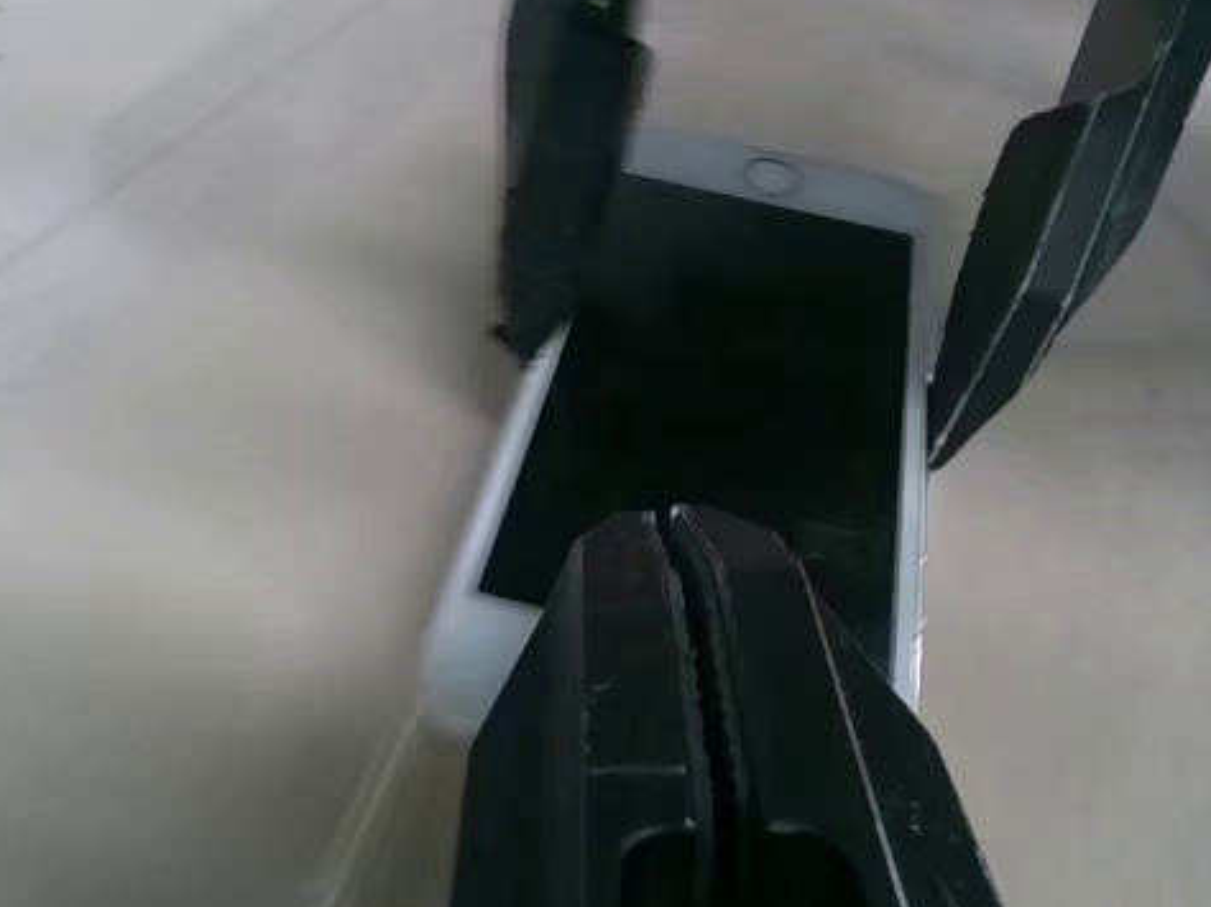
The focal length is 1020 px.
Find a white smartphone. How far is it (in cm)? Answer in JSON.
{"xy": [742, 358], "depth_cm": 14.4}
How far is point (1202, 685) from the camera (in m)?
0.120
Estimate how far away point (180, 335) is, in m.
0.157
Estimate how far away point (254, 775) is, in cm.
11.1
